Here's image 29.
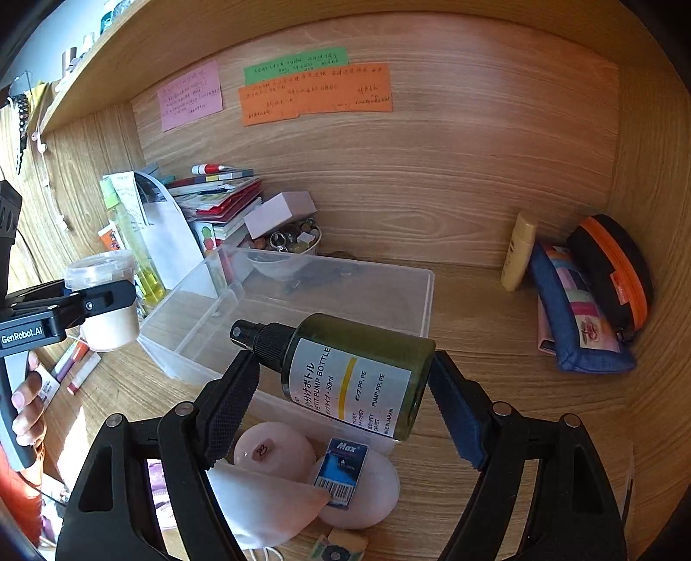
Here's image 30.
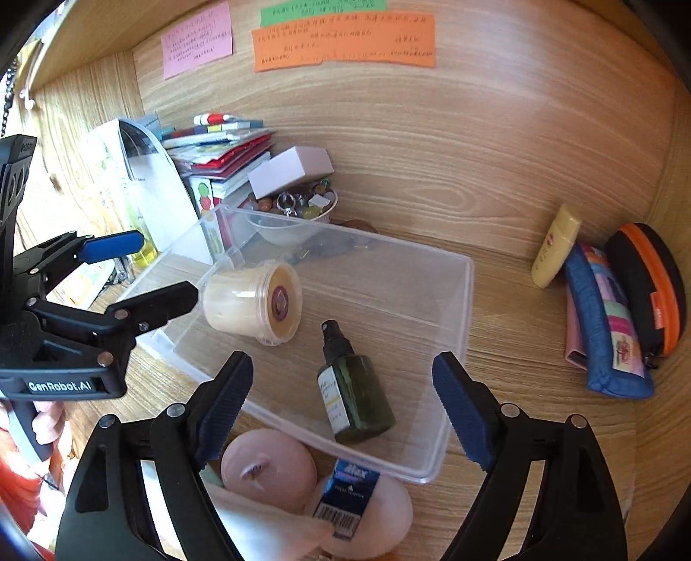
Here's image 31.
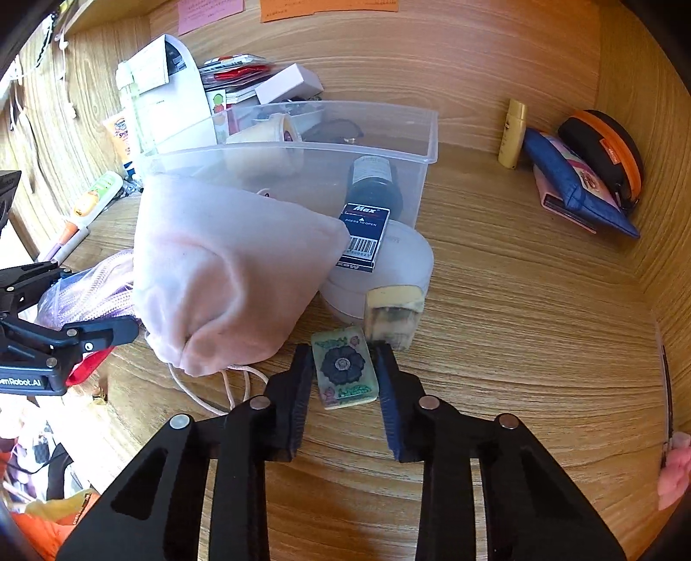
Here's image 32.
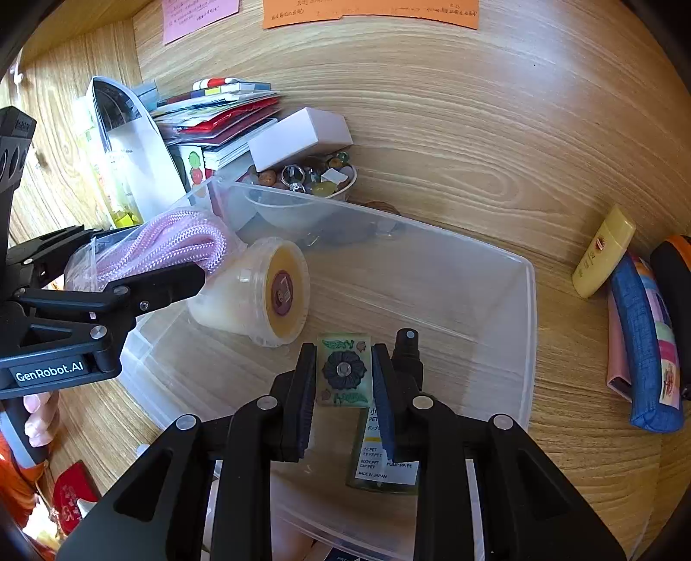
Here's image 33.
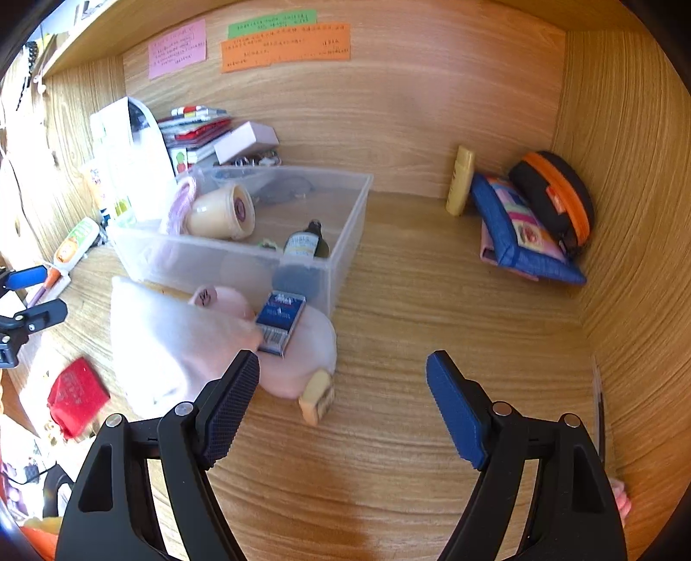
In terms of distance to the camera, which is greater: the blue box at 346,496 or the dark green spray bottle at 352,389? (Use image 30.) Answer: The dark green spray bottle.
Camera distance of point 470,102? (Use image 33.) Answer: 27.6 centimeters.
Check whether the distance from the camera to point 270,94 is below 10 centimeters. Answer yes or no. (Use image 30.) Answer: No.
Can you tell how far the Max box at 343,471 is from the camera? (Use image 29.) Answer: 14.5 centimeters.
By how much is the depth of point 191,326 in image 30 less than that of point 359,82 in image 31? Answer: 6.2 centimeters.
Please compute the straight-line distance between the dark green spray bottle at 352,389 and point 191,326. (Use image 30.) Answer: 18.8 centimeters.
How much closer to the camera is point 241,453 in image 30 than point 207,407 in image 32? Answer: 2.1 centimeters.
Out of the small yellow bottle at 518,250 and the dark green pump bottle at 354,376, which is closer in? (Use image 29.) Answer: The dark green pump bottle.
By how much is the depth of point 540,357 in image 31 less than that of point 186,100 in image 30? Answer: 15.8 centimeters.
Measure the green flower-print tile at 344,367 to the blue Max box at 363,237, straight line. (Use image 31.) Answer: 6.5 centimeters.
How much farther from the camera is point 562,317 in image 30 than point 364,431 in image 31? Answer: 12.3 centimeters.
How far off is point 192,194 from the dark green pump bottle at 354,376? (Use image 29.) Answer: 33.7 centimeters.
